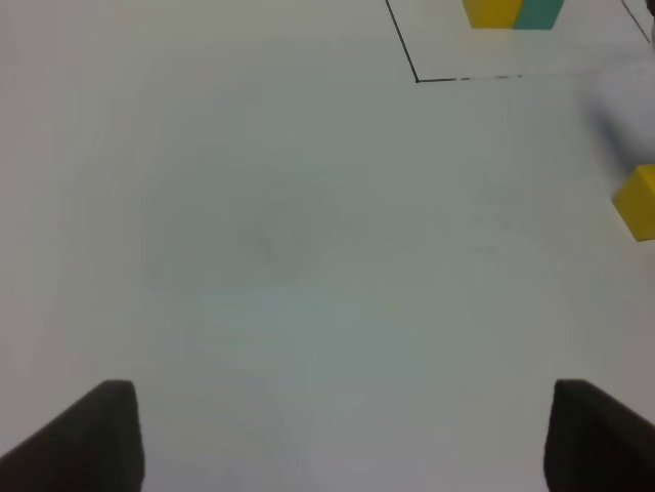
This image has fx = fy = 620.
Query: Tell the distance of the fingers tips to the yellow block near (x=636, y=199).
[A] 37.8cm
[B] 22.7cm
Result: A
